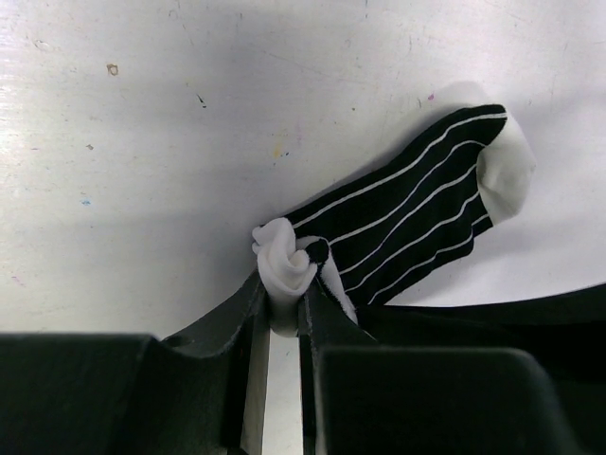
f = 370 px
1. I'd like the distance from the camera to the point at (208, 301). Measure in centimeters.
About 15.0 cm
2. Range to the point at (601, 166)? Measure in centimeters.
About 25.9 cm
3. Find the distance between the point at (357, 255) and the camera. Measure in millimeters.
About 165 mm
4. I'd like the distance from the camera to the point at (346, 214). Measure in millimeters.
About 156 mm
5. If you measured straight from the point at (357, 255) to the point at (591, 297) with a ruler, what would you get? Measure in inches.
About 3.4 in
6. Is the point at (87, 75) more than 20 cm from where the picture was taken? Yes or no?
No
